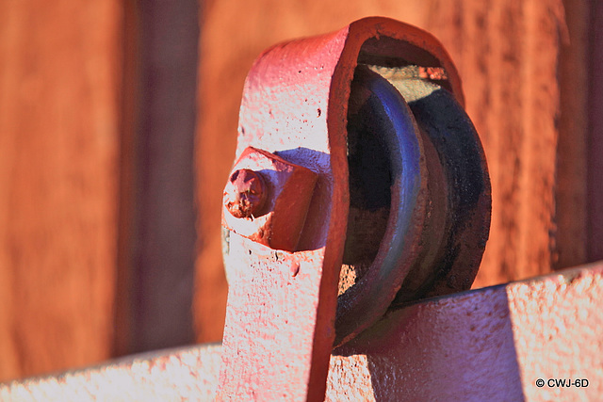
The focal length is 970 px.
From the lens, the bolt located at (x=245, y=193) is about 23.8 centimetres away.
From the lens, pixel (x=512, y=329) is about 23.5 centimetres away.
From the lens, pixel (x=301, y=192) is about 23.9 centimetres away.
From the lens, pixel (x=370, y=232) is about 26.1 centimetres away.
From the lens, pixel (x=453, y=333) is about 24.4 centimetres away.
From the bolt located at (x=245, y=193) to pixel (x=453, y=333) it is 6.3 centimetres.
